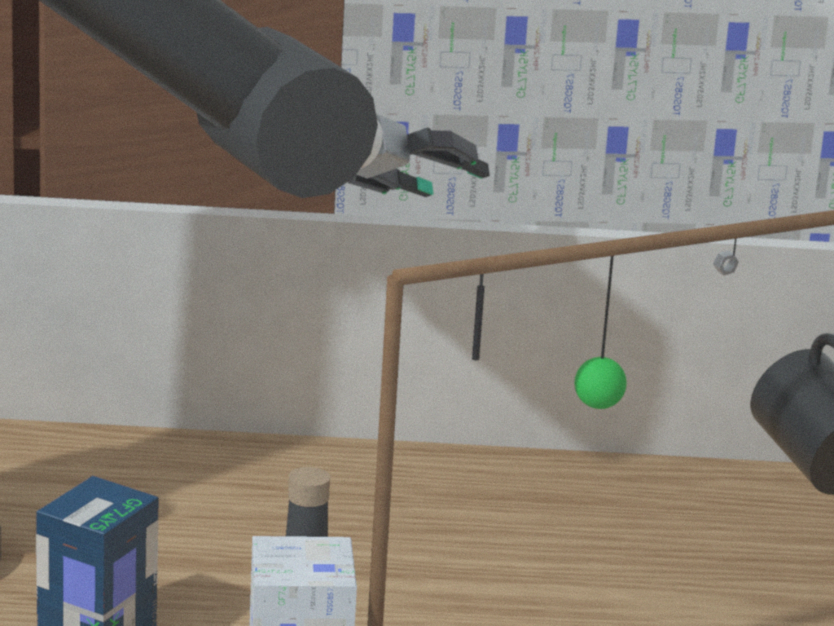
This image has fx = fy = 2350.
1. I'd like the distance from the camera to pixel <136, 118>.
2.63 metres
2. Now determine: the ball seen at <600, 382> or pixel <626, 355>, which is farther from the camera?
pixel <626, 355>
3. How far is the nut seen at <721, 261> to the ball seen at <600, 382>?
0.14 metres
